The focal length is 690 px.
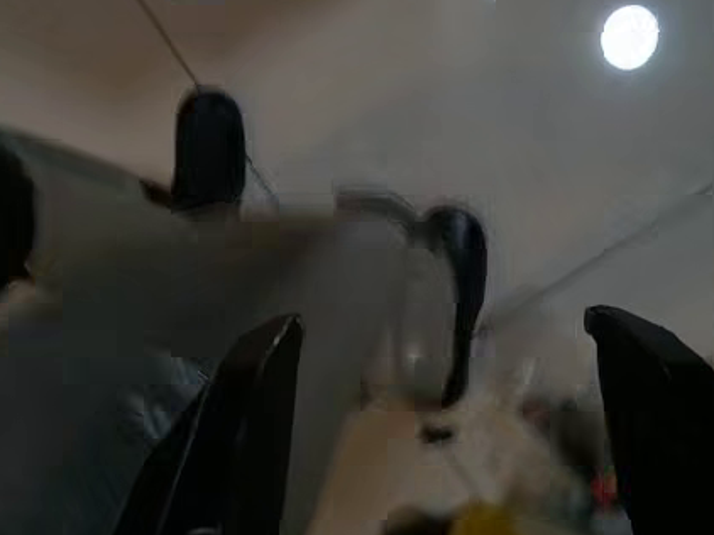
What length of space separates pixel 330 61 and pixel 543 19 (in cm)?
19.9

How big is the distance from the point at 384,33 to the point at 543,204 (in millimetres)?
216

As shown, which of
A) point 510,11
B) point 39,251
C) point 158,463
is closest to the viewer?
point 158,463

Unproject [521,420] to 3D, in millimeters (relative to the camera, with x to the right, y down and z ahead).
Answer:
(154, 142, 642)

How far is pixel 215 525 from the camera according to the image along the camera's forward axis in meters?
0.074

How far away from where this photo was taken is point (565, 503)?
626 millimetres

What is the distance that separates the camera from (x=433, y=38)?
0.608 meters

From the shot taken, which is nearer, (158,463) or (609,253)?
(158,463)

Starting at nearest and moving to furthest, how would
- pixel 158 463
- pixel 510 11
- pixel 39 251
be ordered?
pixel 158 463 → pixel 39 251 → pixel 510 11

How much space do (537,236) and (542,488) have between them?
9.23 inches

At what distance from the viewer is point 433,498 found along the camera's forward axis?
68.5 cm

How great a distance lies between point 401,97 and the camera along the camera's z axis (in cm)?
62.5

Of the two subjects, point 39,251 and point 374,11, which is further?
point 374,11

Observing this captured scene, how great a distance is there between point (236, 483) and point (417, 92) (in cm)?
57.7

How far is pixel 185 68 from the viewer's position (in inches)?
26.33

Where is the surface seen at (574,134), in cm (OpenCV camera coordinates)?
(19.7, -12.0, 60.1)

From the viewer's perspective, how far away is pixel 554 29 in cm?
58.5

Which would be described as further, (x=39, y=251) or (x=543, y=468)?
(x=543, y=468)

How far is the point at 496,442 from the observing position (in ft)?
2.131

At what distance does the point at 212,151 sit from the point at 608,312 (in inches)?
22.89

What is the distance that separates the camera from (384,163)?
0.640 m

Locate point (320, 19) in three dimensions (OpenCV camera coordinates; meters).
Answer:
(-0.034, -0.234, 0.627)

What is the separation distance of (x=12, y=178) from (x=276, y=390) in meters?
0.317
